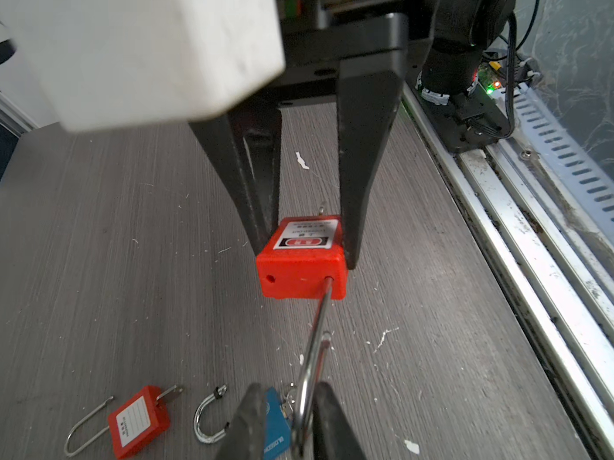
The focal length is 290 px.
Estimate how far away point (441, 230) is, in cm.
30.7
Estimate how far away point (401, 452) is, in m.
0.23
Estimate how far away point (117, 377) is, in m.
0.32
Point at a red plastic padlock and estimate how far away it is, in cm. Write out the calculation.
Location: (301, 257)
Opposite edges: (257, 257), (344, 257)
Span in the image = 344 - 257 = 87 px
True span ~ 3.8 cm
Distance = focal length * true span / span in the image = 290 * 3.8 / 87 = 12.7 cm
